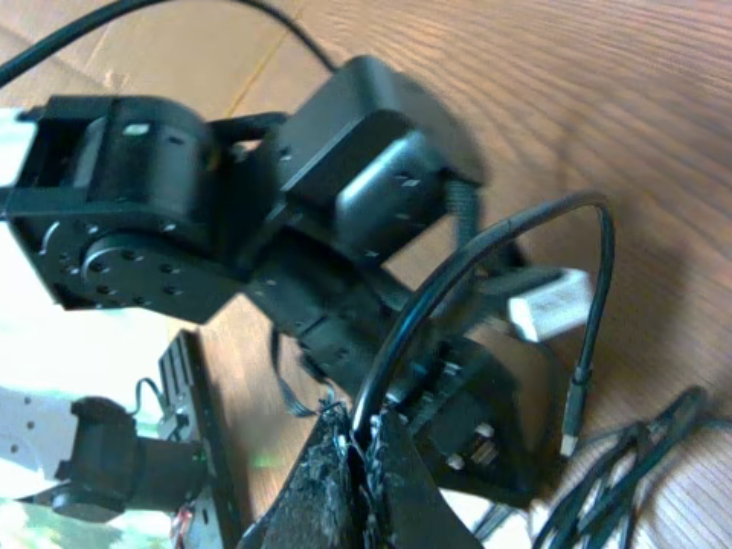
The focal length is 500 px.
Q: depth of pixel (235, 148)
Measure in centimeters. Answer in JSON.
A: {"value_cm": 20.2}
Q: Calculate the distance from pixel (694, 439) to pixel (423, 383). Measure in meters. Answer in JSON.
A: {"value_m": 0.140}
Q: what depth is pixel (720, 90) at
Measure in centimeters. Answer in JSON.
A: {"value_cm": 29.4}
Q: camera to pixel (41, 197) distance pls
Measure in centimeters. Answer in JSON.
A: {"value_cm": 15.0}
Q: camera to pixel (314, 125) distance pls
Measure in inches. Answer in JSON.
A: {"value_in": 6.6}
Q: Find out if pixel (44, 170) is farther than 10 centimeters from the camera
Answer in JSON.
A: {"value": true}
